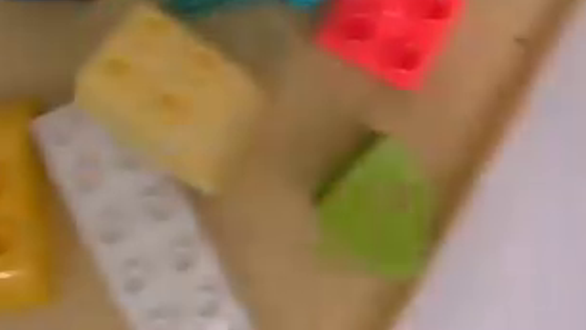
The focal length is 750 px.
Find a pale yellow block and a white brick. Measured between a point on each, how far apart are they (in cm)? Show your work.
Pale yellow block: at (169, 96), depth ≈ 21.3 cm
White brick: at (154, 258), depth ≈ 22.7 cm
Gap across the image ≈ 4.9 cm
Depth gap = 22.7 - 21.3 = 1.4 cm
Distance = sqrt(gap across the image^2 + depth gap^2) = sqrt(4.9^2 + 1.4^2) = 5.1 cm
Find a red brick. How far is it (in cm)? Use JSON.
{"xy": [389, 16], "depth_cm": 21.3}
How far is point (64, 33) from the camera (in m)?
0.232
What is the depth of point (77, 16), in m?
0.232
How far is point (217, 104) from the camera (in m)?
0.218
